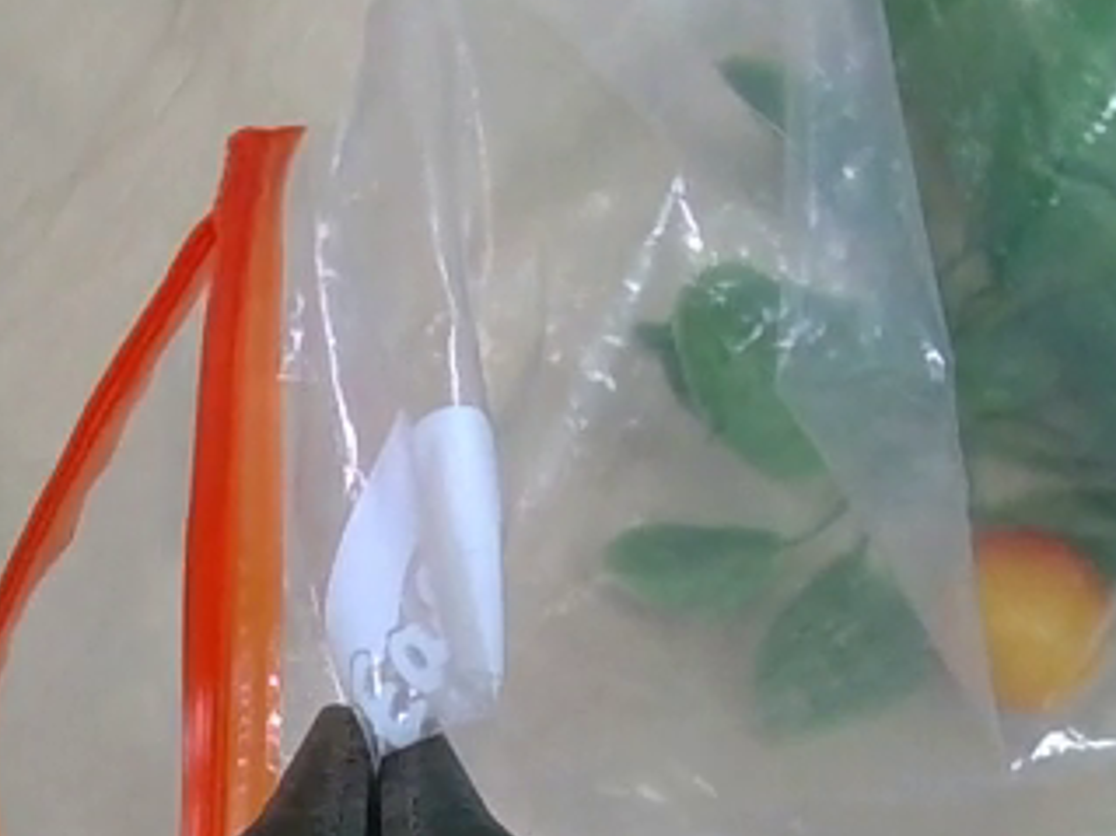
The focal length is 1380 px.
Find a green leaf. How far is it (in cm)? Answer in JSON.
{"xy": [694, 571], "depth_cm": 21.1}
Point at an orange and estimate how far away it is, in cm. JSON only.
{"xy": [1044, 606], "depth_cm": 19.7}
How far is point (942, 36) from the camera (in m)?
0.190
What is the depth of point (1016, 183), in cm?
18.7
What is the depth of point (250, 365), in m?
0.149
